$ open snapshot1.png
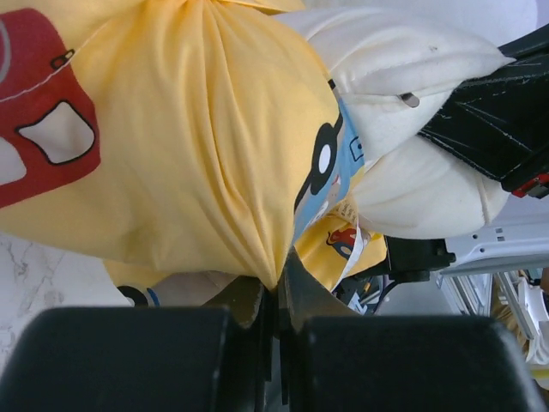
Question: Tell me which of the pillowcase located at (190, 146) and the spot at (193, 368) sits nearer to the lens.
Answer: spot at (193, 368)

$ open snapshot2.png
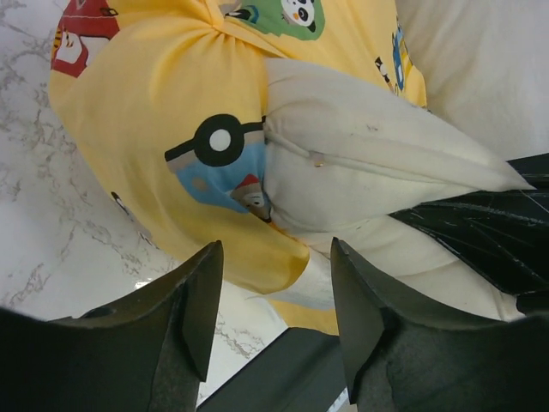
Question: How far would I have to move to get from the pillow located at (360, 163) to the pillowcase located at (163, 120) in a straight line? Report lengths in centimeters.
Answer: 7.5

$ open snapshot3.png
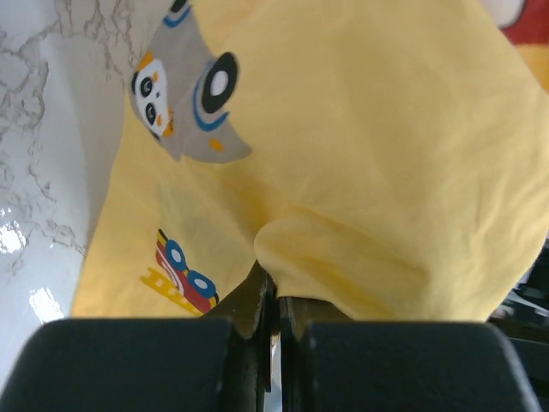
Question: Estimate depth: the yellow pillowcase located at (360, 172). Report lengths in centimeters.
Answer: 14.9

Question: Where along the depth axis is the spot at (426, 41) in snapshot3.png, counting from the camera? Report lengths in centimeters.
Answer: 14.4

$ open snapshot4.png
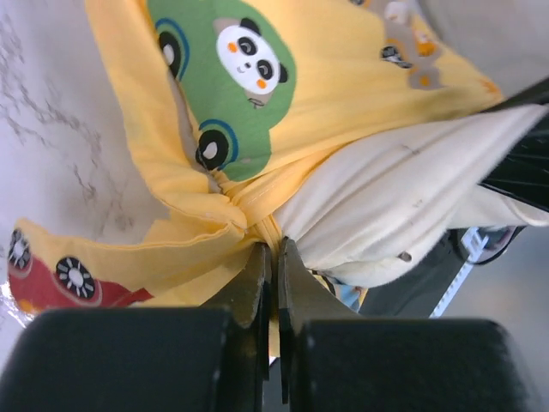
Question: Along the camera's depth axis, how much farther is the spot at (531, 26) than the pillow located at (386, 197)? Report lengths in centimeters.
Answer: 16.7

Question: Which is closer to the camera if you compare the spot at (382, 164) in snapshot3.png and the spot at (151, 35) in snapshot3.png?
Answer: spot at (382, 164) in snapshot3.png

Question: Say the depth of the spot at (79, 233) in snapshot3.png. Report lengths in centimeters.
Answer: 20.3

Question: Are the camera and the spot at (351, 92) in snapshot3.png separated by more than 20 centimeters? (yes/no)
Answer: No

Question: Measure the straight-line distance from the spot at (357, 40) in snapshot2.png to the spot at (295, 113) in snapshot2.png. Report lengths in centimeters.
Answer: 12.7

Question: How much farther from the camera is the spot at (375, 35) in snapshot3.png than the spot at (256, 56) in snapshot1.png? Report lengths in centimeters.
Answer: 4.5

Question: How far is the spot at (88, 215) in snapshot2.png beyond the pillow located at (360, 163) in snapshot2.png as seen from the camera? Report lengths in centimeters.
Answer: 12.1

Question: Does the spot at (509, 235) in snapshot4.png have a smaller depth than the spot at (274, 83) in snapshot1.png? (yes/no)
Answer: No

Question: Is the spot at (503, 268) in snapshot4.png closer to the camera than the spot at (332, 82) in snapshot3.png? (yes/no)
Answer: No

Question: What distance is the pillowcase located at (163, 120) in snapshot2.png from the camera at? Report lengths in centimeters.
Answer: 12.5

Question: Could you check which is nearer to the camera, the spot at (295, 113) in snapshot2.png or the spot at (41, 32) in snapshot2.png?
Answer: spot at (295, 113) in snapshot2.png

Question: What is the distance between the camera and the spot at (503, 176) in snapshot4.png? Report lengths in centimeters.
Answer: 16.7

